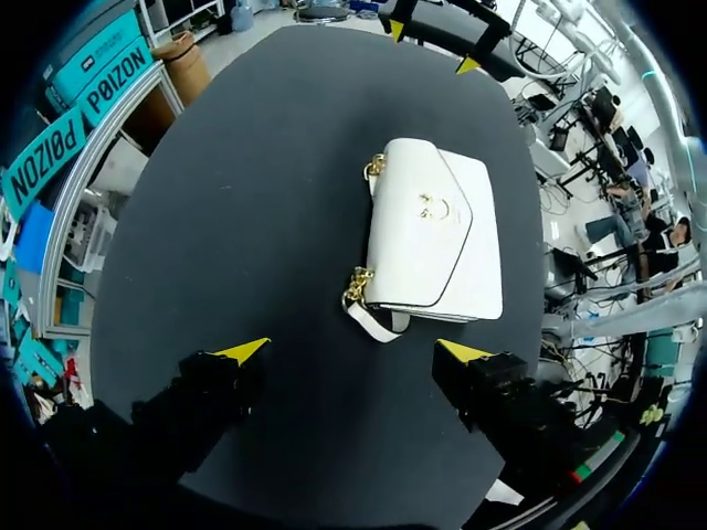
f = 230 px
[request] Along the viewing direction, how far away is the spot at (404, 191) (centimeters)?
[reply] 22.1 centimetres
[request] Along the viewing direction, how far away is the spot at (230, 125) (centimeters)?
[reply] 28.1 centimetres
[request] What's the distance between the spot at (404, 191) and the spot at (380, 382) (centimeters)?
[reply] 20.1 centimetres
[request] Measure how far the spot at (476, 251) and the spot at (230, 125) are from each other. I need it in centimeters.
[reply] 37.9 centimetres
